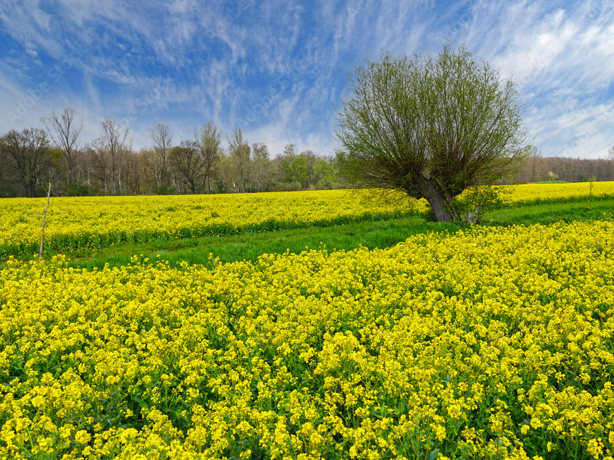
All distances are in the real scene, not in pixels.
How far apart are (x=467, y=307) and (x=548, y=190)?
42072 mm

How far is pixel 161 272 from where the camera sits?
8.30m

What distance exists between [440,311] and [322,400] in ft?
10.1

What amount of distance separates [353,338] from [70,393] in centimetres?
327

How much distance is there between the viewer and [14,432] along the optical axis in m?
3.23

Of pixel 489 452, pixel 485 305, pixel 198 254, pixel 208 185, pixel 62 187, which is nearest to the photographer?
pixel 489 452

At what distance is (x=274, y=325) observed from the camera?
509 centimetres

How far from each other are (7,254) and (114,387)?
14364 millimetres

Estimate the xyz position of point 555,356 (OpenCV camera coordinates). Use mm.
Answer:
(3042, 1553, 3893)

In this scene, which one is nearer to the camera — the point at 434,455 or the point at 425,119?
the point at 434,455

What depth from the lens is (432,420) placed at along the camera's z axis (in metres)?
3.16

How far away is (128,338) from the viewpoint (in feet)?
15.8

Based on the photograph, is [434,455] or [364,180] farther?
[364,180]

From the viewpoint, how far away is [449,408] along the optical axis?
3.04 meters

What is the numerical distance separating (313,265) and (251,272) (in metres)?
1.77

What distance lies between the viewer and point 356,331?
5.40 m

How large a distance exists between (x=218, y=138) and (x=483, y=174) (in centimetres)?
5466

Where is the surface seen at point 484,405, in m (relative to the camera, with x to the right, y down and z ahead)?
(1.86, 1.84, 3.36)

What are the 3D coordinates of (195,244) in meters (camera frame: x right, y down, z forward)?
(-5.31, 0.69, 15.67)

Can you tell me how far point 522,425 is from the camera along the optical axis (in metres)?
3.07

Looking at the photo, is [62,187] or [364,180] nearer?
[364,180]

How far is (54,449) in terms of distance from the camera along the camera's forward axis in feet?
9.87

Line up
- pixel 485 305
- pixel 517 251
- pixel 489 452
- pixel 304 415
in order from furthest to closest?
pixel 517 251, pixel 485 305, pixel 304 415, pixel 489 452
